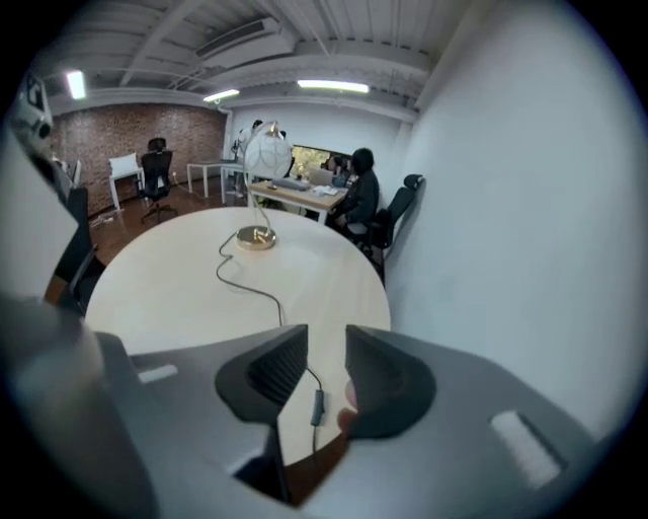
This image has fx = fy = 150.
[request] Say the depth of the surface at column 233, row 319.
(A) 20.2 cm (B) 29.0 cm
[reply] B
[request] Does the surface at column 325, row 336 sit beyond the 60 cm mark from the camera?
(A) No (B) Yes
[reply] A
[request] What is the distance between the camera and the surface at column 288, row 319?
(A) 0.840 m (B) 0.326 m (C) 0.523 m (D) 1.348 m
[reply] B
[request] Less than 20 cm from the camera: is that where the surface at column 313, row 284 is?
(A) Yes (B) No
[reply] B
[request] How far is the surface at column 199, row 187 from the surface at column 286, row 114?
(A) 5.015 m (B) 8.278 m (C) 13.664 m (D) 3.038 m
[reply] D
